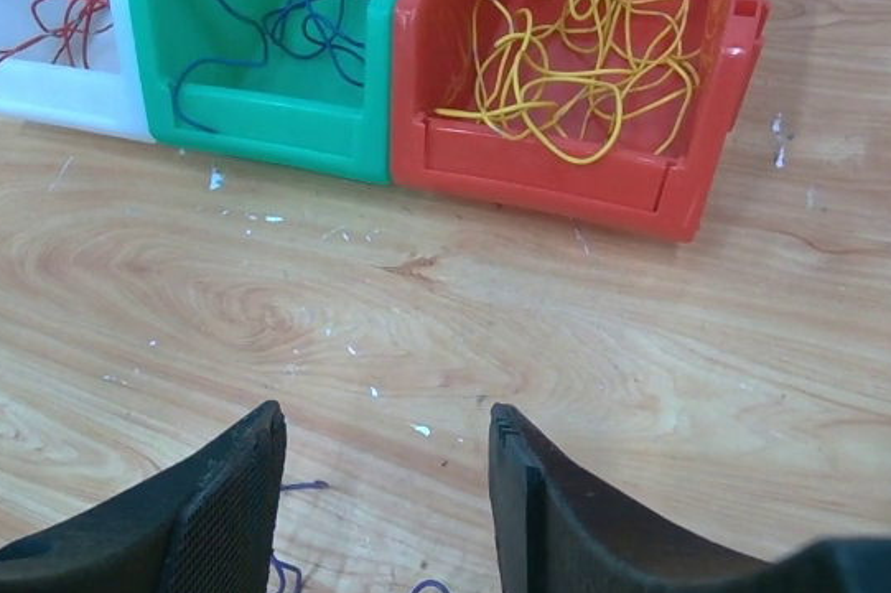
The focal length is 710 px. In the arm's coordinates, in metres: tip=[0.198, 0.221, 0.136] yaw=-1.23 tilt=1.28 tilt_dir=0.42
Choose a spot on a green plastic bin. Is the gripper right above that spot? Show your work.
Green plastic bin: pixel (290, 117)
Going straight down, the gripper lands at: (480, 516)
Gap right in the image: about -0.068 m
Gap up in the image: about 0.157 m
Image right, in the arm's axes = (cos(yaw), sin(yaw)) = (cos(-1.23), sin(-1.23)) = (0.334, -0.942)
Image up, in the arm's axes = (-sin(yaw), cos(yaw)) = (0.942, 0.334)
Move = gap right * image right + gap up * image up = -0.068 * (0.334, -0.942) + 0.157 * (0.942, 0.334) = (0.125, 0.116) m
New position = tip + move = (0.198, 0.221) + (0.125, 0.116) = (0.323, 0.337) m
Length of the move = sqrt(0.125^2 + 0.116^2) = 0.171 m
Lined up (within 0.02 m)? 0.171 >= 0.02, so no
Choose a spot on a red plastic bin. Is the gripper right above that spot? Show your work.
Red plastic bin: pixel (639, 191)
Going straight down, the gripper lands at: (480, 516)
Gap right in the image: about 0.067 m
Gap up in the image: about 0.106 m
Image right, in the arm's axes = (cos(yaw), sin(yaw)) = (cos(-1.23), sin(-1.23)) = (0.334, -0.942)
Image up, in the arm's axes = (-sin(yaw), cos(yaw)) = (0.942, 0.334)
Move = gap right * image right + gap up * image up = 0.067 * (0.334, -0.942) + 0.106 * (0.942, 0.334) = (0.122, -0.028) m
New position = tip + move = (0.198, 0.221) + (0.122, -0.028) = (0.320, 0.193) m
Length of the move = sqrt(0.122^2 + (-0.028)^2) = 0.125 m
Lined up (within 0.02 m)? 0.125 >= 0.02, so no
